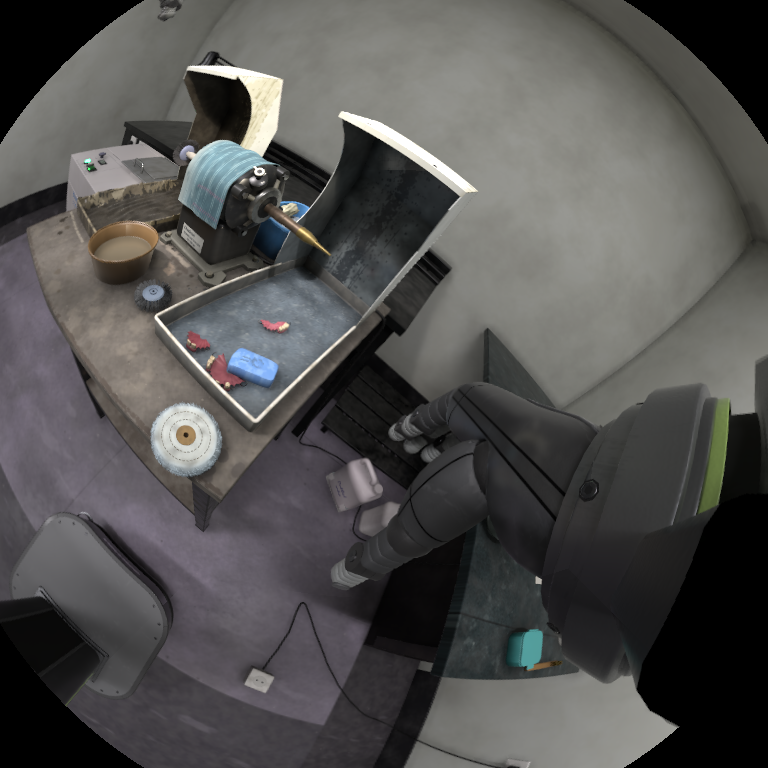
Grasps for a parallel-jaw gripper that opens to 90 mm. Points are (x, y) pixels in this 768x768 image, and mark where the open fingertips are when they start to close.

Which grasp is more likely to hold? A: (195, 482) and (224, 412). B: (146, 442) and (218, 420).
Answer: B

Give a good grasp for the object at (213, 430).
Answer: [[147, 440], [225, 440]]

